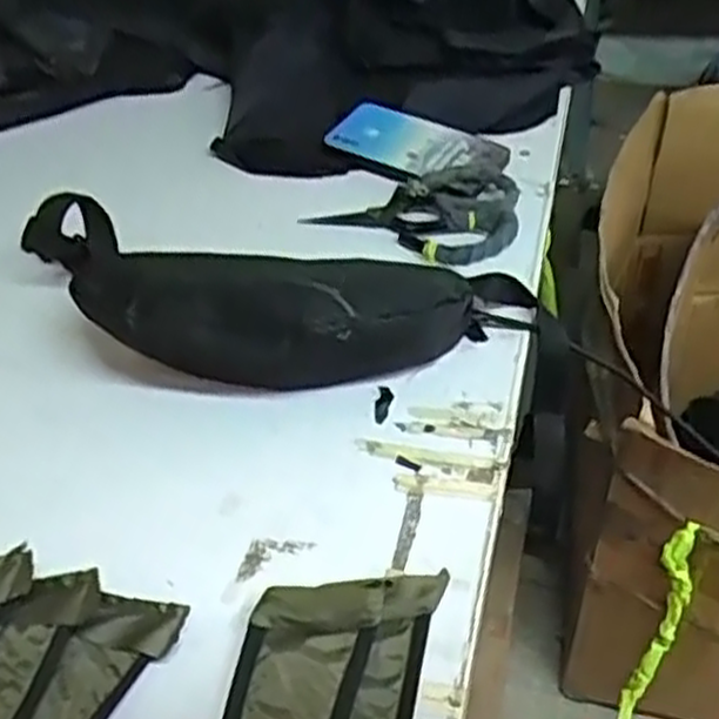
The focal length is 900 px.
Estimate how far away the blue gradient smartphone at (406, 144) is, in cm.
81.0
